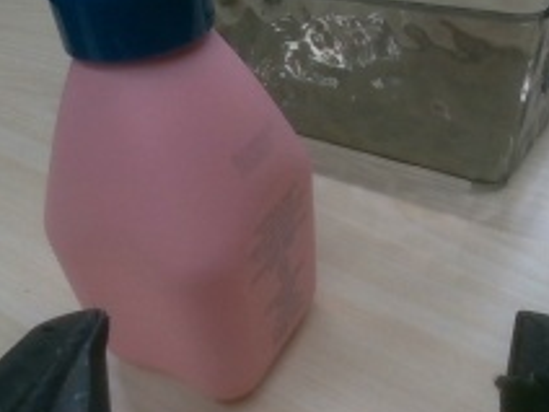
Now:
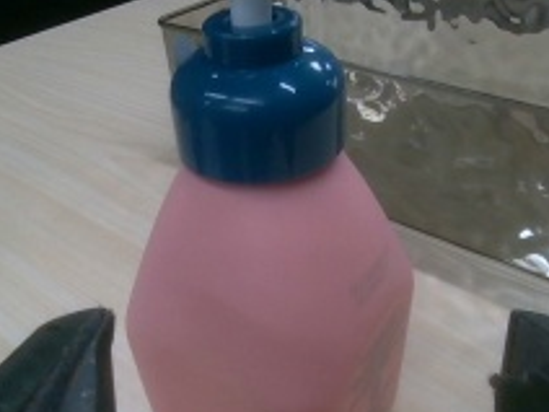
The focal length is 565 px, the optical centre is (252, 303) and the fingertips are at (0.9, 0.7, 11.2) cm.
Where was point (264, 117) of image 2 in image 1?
out of view
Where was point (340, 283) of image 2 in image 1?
[223, 153]
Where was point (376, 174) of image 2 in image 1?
[290, 90]
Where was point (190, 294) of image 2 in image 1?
[90, 177]
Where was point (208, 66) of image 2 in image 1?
out of view
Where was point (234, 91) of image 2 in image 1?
out of view
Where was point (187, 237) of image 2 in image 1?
[82, 123]
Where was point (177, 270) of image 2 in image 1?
[78, 158]
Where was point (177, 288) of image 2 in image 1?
[79, 175]
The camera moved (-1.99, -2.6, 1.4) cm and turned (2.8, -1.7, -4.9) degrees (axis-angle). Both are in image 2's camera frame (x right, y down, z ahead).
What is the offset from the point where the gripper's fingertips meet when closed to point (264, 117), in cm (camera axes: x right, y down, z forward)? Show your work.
Same point in image 1: out of view, so can't triangulate
Depth ~ 10.9 cm
Right of the camera = (x - centre x) * depth / focal length = (264 - 252) * 10.9 / 565 = 0.2 cm
Down from the camera = (y - centre y) * depth / focal length = (117 - 303) * 10.9 / 565 = -3.6 cm
From the fingertips = (right, down, depth) - fingertips = (0.2, -3.6, 10.9) - (0.9, 0.7, 11.2) = (-0.7, -4.3, -0.3) cm
If I closed now, would that point be between the fingertips? no
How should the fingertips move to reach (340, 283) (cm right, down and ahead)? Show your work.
Same point in image 1: (223, 153)
Lens distortion: small
With the camera's turn undone = (223, 153) rotated by (-2.8, 1.7, 4.9) degrees = (252, 181)
Parallax in y = 181 - 283 = -102 px
Pixels from centre = 181 - 303 = -122 px
Depth = (focal length * move down - pixels from centre * move ahead) / parallax = (565 * (-2.6) - (-122) * 1.4) / (-102) = (-1469 - (-170.8)) / (-102) = -1298.2 / (-102) = 12.7 cm
Right of the camera = (x - centre x) * depth / focal length = (340 - 252) * 12.7 / 565 = 2.0 cm
Down from the camera = (y - centre y) * depth / focal length = (283 - 303) * 12.7 / 565 = -0.4 cm
From the fingertips = (right, down, depth) - fingertips = (2.0, -0.4, 12.7) - (0.9, 0.7, 11.2) = (1.1, -1.1, 1.5) cm
If I closed now, would that point be between the fingertips? no
